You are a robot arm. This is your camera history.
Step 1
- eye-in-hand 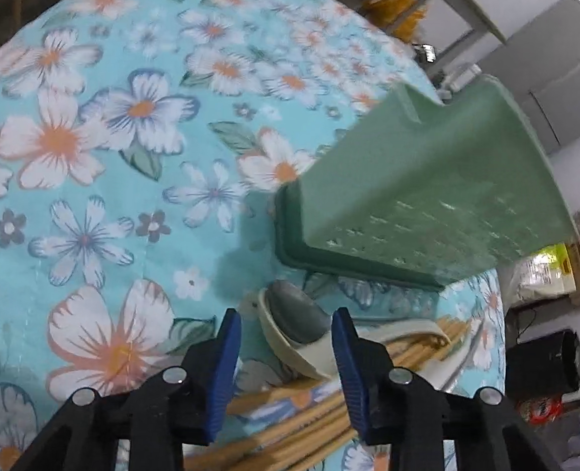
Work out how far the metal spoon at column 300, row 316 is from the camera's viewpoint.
approximately 15.4 cm
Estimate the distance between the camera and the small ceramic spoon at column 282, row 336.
approximately 13.4 cm
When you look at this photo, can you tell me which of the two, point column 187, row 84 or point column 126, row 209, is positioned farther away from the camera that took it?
point column 187, row 84
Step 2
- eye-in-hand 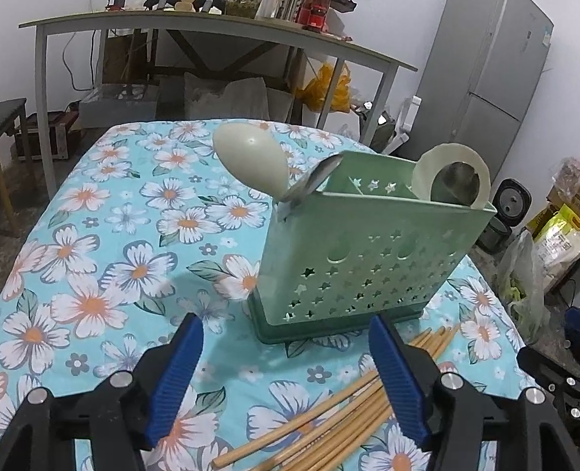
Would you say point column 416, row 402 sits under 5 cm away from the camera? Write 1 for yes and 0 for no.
0
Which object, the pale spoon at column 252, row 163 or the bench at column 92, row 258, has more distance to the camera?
the bench
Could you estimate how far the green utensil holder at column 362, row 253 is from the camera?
approximately 20.1 cm
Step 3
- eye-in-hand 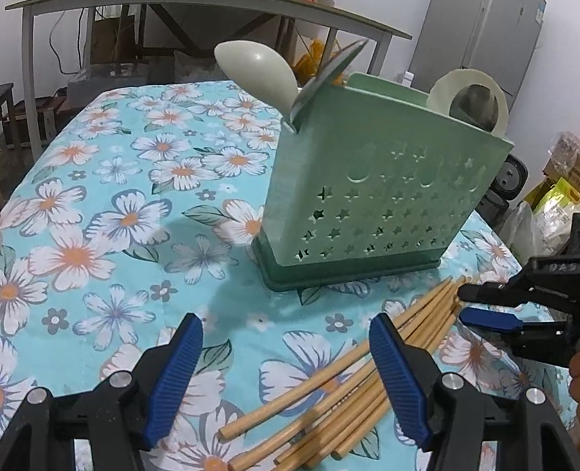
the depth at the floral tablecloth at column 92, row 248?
approximately 19.0 cm
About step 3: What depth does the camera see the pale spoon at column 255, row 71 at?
approximately 15.5 cm
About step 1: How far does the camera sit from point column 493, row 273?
approximately 33.2 cm
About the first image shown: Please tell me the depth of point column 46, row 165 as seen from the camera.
approximately 11.6 cm
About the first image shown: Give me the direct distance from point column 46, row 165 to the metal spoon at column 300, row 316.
approximately 15.4 cm
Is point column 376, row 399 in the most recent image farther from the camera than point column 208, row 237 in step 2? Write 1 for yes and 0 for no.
0
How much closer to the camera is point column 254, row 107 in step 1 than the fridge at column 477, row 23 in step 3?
107.0 cm
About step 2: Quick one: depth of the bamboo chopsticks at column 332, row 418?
approximately 18.9 cm
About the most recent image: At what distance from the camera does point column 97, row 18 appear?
approximately 104.5 cm
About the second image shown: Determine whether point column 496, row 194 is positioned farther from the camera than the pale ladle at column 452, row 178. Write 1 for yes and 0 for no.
1
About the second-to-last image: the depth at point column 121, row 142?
approximately 43.4 cm
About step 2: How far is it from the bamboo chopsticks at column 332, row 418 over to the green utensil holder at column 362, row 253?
approximately 11.9 cm
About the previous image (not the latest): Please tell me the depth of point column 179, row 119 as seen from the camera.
approximately 112.2 cm
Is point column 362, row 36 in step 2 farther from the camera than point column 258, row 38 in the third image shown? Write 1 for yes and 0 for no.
1
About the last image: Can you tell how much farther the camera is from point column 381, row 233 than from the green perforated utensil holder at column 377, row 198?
approximately 2.9 cm
